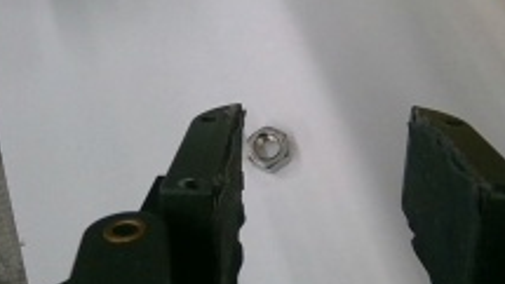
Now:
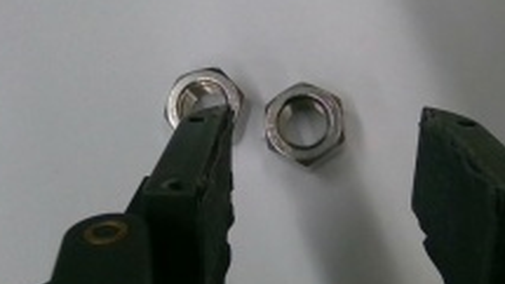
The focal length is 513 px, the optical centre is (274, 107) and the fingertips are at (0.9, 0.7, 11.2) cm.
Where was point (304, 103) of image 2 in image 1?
[266, 137]
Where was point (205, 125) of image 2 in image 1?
[218, 125]
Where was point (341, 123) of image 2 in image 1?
[287, 147]
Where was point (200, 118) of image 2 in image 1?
[212, 118]
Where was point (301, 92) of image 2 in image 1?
[265, 132]
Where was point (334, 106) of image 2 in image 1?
[283, 139]
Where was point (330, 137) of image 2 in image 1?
[280, 153]
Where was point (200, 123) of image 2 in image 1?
[213, 122]
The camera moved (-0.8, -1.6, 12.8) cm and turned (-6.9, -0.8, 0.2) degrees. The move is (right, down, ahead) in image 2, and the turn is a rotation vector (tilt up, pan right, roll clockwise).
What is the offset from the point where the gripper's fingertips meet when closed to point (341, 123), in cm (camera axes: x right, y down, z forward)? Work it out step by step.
Same point in image 1: (287, 147)
Lens distortion: small
Corrected for the turn = (287, 147) rotated by (6.9, 0.8, -0.2) degrees = (294, 85)
Parallax in x = 294 - 341 = -47 px
Pixels from centre = 294 - 274 = 20 px
Depth = (focal length × move right - pixels from centre × move ahead) / parallax = (513 × (-0.8) - 20 × 12.8) / (-47) = (-410.4 - 256) / (-47) = -666.4 / (-47) = 14.2 cm
Right of the camera = (x - centre x) × depth / focal length = (341 - 274) × 14.2 / 513 = 1.9 cm
Down from the camera = (y - centre y) × depth / focal length = (123 - 107) × 14.2 / 513 = 0.4 cm
From the fingertips = (right, down, depth) - fingertips = (1.9, 0.4, 14.2) - (0.9, 0.7, 11.2) = (1.0, -0.3, 3.0) cm
Between the fingers? no
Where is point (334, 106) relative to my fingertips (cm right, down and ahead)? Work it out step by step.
Same point in image 1: (283, 139)
Lens distortion: small
Corrected for the turn = (283, 139) rotated by (6.9, 0.8, -0.2) degrees = (290, 77)
Parallax in x = 290 - 334 = -44 px
Pixels from centre = 290 - 274 = 16 px
Depth = (focal length × move right - pixels from centre × move ahead) / parallax = (513 × (-0.8) - 16 × 12.8) / (-44) = (-410.4 - 204.8) / (-44) = -615.2 / (-44) = 14.0 cm
Right of the camera = (x - centre x) × depth / focal length = (334 - 274) × 14.0 / 513 = 1.6 cm
Down from the camera = (y - centre y) × depth / focal length = (106 - 107) × 14.0 / 513 = 0.0 cm
From the fingertips = (right, down, depth) - fingertips = (1.6, 0.0, 14.0) - (0.9, 0.7, 11.2) = (0.7, -0.7, 2.8) cm
Between the fingers? no
